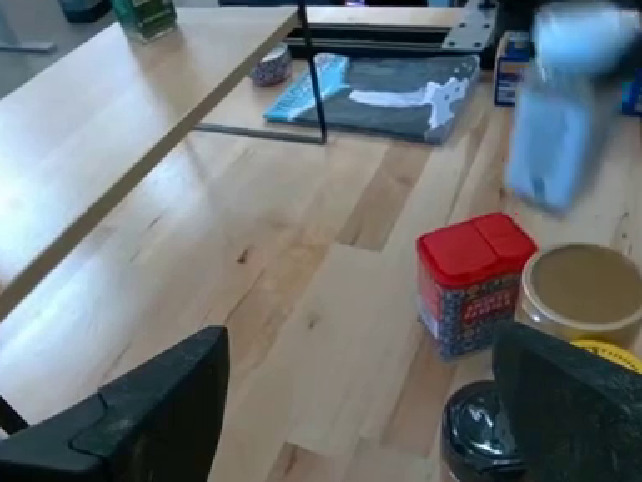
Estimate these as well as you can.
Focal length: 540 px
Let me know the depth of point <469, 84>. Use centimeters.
61.6 centimeters or so.

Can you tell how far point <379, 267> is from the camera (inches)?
17.7 inches from the camera.

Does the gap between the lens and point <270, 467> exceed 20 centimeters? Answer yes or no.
Yes

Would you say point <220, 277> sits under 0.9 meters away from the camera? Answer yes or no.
Yes

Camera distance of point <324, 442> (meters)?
About 0.344 meters from the camera.

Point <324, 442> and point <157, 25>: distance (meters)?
Around 0.384 meters.

